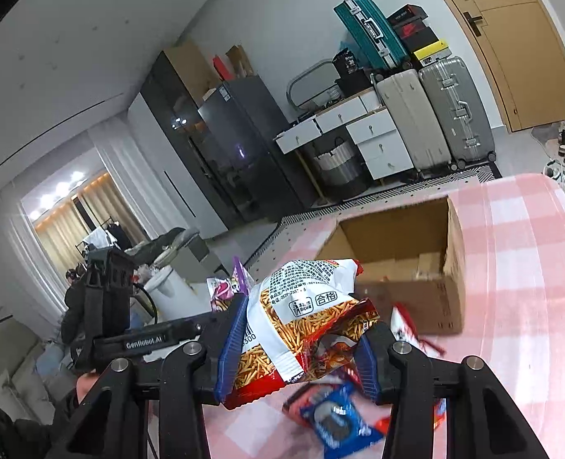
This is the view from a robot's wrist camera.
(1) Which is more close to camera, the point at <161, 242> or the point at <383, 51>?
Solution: point at <383, 51>
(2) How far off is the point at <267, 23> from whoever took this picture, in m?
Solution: 2.18
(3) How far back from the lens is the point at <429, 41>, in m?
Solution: 1.35
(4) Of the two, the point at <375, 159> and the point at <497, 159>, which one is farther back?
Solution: point at <375, 159>
